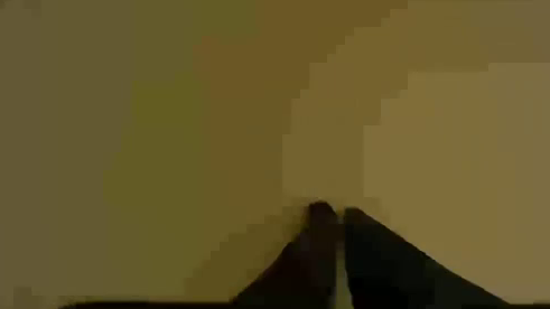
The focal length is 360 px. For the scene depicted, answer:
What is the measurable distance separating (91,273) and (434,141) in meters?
0.107

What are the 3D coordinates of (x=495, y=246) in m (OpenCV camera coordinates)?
(0.071, 0.030, 0.110)

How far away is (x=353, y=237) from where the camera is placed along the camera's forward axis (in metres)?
0.086

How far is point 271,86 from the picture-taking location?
10.4cm

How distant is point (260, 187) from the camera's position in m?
0.103

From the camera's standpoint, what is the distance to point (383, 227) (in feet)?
0.285

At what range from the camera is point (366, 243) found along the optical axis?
3.08 inches

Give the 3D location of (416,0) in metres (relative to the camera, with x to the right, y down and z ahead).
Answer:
(0.043, -0.046, 0.107)

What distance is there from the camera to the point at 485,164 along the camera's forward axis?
0.110m

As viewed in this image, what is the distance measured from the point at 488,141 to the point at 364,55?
4.9 cm

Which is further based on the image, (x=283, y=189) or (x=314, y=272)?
(x=283, y=189)

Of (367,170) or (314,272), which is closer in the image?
(314,272)

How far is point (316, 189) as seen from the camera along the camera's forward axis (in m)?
0.104

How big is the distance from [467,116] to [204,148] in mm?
81

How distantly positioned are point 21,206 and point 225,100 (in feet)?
0.206

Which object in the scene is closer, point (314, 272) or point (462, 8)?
point (314, 272)

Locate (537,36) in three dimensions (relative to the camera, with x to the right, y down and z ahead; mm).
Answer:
(85, -38, 111)

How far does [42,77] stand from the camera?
0.105 m

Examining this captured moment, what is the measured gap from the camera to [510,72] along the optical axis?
0.110 m

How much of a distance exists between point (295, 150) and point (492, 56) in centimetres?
7.0

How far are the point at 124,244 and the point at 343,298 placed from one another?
0.063 m
